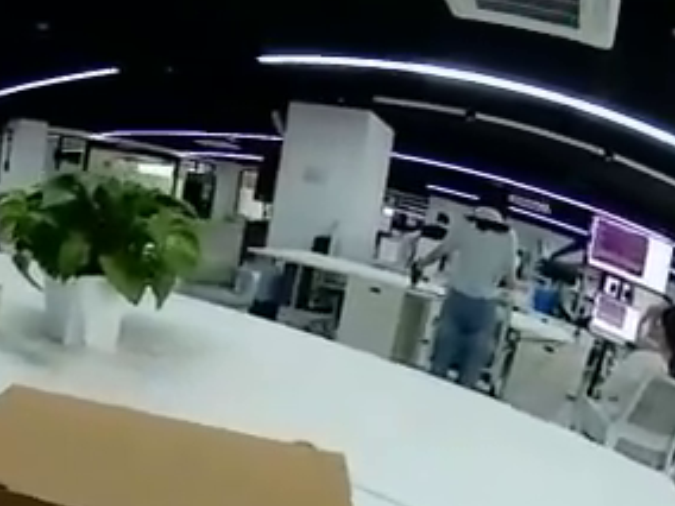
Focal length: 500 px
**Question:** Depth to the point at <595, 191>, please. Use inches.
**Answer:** 241.7

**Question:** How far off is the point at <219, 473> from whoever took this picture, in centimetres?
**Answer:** 30.4

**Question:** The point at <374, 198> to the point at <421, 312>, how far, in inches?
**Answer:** 101.3

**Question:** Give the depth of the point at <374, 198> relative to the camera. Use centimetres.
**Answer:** 603.6

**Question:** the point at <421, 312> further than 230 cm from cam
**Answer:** yep

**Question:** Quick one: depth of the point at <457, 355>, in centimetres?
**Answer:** 287.2

